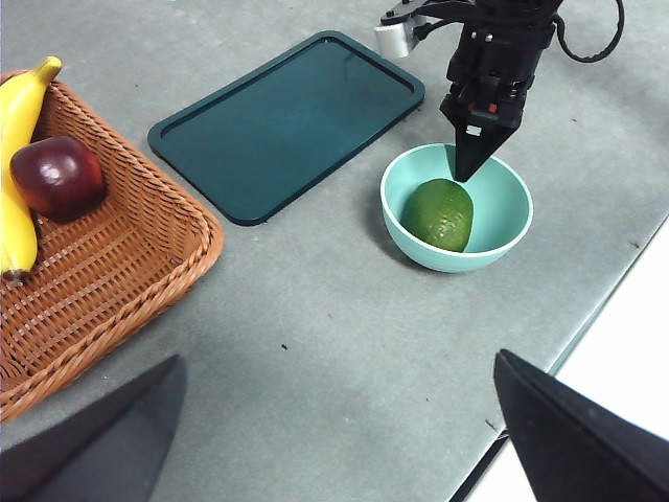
If the gripper sweeps from the far right of the camera view to the far left, does it pass the banana at (22, 93) after or before passing its current position?
After.
If the gripper slid straight sideways into the banana at (22, 93), which side of the banana at (22, 93), as the camera sees it, would not take the hit, right or left?
Left.
If I push the basket at (110, 269) from its left side, will it move toward the centre or away from the centre of the photo?
Toward the centre.
To drop the basket at (110, 269) out of the shot soonest, which way should the camera pan, right or left?
Right.
Should the camera swing left or right to carry the teal bowl at (498, 192) away from the centre of the view?
Left.
